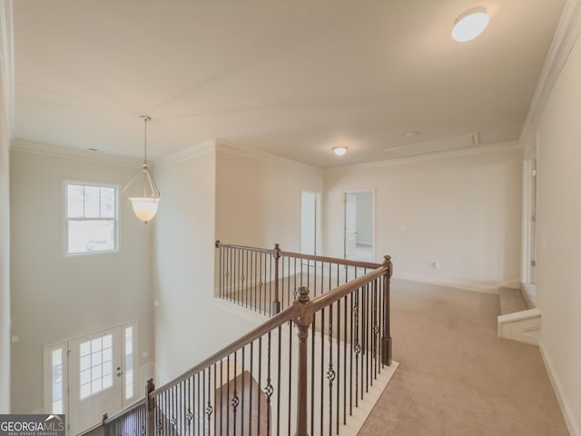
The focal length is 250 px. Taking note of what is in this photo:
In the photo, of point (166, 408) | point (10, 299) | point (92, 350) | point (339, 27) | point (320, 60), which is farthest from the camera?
point (92, 350)

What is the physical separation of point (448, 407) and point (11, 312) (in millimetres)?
6374

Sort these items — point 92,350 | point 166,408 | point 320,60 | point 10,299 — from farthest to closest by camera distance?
point 92,350 > point 10,299 > point 166,408 > point 320,60

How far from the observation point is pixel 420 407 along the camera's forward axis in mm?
1828

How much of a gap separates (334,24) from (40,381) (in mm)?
7022

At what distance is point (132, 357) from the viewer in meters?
5.65

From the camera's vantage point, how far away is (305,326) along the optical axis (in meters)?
1.32

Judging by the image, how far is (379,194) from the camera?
5.58 metres

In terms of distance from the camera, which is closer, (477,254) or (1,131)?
(1,131)

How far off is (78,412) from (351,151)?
7.35m

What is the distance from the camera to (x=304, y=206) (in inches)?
264

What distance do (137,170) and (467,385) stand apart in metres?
6.53

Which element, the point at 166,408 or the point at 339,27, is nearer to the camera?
the point at 339,27

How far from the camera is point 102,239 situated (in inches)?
207

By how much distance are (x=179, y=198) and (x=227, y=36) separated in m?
3.85

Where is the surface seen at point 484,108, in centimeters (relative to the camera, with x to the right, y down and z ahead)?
(224, -126, 289)

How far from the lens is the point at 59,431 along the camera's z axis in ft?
9.18

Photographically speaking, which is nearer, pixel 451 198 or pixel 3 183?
pixel 3 183

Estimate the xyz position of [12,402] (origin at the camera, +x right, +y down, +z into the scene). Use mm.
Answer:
(-4759, 3160, 4289)

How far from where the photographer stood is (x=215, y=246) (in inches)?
167

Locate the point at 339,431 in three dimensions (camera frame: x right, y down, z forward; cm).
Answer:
(33, 143, 168)

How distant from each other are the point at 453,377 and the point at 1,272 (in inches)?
167

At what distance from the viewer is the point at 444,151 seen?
468 cm
